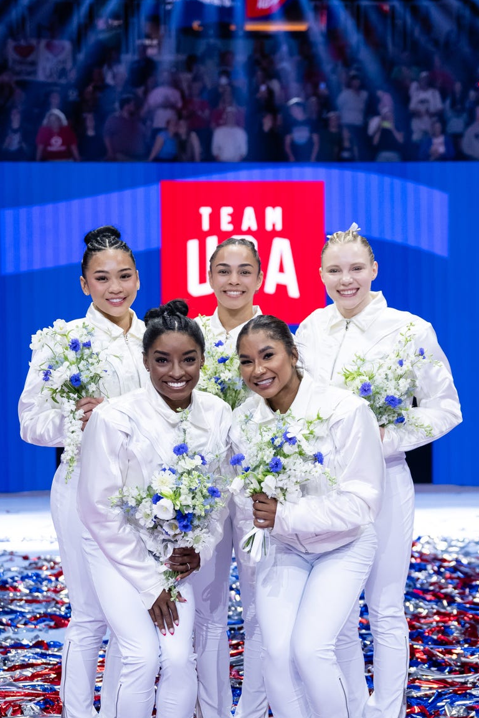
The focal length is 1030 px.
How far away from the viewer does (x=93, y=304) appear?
3.99 meters

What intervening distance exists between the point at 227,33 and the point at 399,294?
377cm

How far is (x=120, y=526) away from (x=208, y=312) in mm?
6859

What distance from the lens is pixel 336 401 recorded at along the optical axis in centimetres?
343

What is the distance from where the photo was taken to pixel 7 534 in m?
8.14

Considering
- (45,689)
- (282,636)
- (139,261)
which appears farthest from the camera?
(139,261)

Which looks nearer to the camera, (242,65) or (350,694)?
(350,694)

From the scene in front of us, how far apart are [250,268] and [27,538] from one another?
4.60 m

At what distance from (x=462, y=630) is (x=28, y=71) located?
27.5 ft

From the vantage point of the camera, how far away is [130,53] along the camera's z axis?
38.3 ft

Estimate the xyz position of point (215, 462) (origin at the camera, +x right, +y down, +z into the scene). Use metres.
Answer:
(-0.08, 0.35, 3.42)

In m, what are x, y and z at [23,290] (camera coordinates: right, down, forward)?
(-2.16, -0.68, 10.24)

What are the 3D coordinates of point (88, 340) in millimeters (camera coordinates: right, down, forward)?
(-537, -66, 3655)

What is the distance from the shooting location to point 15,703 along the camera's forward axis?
423cm

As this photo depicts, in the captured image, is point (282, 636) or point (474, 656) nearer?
point (282, 636)

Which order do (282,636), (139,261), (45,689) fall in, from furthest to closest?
(139,261) > (45,689) > (282,636)

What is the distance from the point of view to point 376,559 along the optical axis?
372cm

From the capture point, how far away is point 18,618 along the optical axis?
18.4ft

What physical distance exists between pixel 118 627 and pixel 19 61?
30.6 feet

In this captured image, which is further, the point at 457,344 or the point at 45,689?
the point at 457,344

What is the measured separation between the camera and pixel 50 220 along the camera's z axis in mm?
10239

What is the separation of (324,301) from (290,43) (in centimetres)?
365

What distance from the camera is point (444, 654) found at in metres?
4.88
